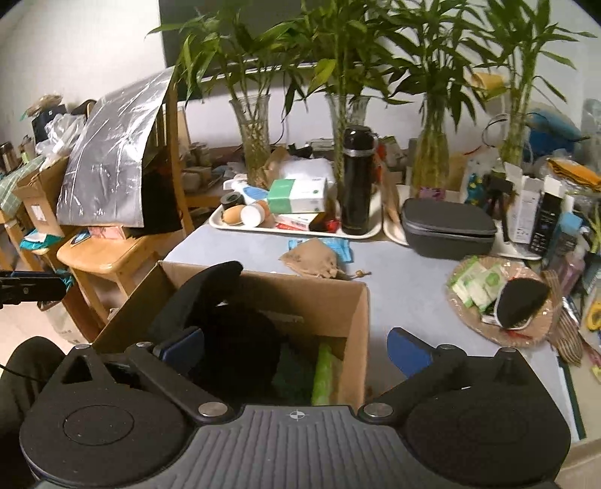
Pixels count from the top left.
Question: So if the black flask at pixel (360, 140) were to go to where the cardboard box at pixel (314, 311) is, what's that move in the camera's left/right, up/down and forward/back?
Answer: 10.0 centimeters left, 28.4 centimeters down and 18.3 centimeters back

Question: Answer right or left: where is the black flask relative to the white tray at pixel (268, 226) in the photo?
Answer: Right

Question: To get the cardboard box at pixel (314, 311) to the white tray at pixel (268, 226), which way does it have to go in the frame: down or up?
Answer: Up

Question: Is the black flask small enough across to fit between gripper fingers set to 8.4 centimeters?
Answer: Yes

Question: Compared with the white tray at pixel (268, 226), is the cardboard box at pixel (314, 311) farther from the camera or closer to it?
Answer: Closer

